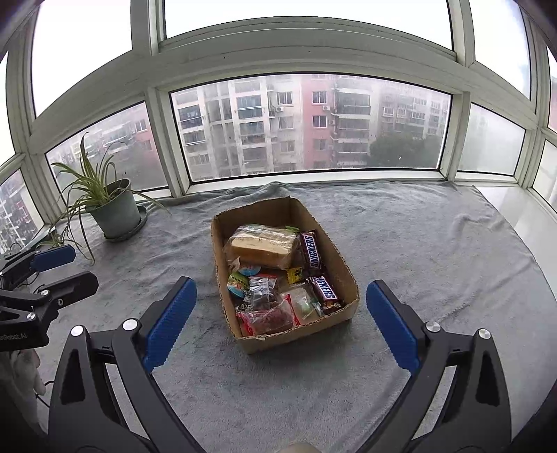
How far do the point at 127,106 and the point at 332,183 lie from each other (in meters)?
0.624

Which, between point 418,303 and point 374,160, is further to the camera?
point 374,160

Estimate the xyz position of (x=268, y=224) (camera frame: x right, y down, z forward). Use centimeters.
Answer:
(-2.3, 0.8, 44.0)

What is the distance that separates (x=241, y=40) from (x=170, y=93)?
0.232 metres

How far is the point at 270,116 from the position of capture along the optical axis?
19.84 inches

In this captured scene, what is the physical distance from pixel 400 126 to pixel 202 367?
0.720 m

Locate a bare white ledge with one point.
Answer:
[522, 216]

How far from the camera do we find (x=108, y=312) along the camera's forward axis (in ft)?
0.925

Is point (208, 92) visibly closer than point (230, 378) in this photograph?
No

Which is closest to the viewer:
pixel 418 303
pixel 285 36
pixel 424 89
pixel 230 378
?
pixel 230 378

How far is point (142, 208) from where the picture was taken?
1.761ft

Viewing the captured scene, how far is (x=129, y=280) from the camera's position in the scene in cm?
34.6

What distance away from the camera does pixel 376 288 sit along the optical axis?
96 mm

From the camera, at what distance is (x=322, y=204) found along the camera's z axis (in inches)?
20.06

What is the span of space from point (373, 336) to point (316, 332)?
0.270ft

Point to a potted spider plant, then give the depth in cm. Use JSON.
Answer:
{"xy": [111, 206], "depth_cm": 39.0}

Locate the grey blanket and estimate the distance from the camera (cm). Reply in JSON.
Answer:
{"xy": [435, 261], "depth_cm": 33.1}

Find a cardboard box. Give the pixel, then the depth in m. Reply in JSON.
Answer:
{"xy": [336, 269], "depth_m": 0.309}

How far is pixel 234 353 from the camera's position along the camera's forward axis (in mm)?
247

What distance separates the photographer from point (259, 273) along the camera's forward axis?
0.342 metres

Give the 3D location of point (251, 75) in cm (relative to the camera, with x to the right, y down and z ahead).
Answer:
(-6.6, -34.5, 42.3)
